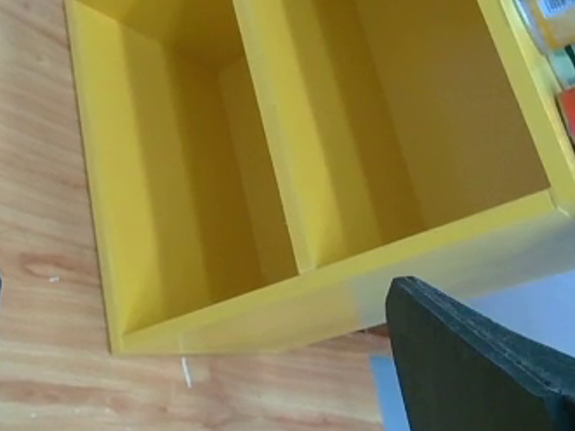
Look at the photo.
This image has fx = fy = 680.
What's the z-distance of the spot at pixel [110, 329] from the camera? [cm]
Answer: 52.8 cm
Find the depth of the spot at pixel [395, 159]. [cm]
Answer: 64.6 cm
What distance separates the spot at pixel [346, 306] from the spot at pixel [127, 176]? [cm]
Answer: 22.5 cm
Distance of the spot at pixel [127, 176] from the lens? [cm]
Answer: 59.6 cm
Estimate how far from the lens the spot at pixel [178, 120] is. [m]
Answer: 0.696 m
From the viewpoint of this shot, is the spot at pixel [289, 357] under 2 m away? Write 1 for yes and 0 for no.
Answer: 1
